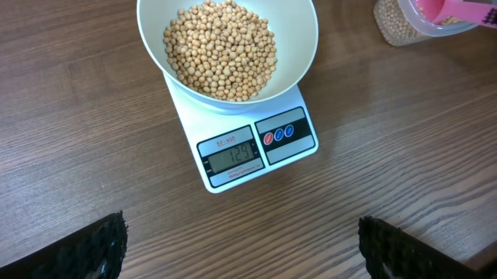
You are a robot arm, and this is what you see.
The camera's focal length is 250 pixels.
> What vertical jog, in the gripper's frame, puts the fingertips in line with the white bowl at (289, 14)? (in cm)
up: 8 centimetres
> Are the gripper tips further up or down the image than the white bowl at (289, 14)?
down
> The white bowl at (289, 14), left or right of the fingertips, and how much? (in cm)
right: 4 centimetres
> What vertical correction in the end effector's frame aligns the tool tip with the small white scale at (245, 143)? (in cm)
down: 6 centimetres
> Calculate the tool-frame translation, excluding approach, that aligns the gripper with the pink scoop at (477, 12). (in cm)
right: 26 centimetres, then up: 8 centimetres
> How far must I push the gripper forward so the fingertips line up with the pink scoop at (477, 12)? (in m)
approx. 0.25 metres
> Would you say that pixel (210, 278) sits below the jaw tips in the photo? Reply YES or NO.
YES
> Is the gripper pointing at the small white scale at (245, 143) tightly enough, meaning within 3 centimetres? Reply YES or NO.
NO
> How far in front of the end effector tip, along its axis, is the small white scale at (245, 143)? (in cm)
approx. 20 centimetres
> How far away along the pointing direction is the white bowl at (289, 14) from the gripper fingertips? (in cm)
approx. 24 centimetres
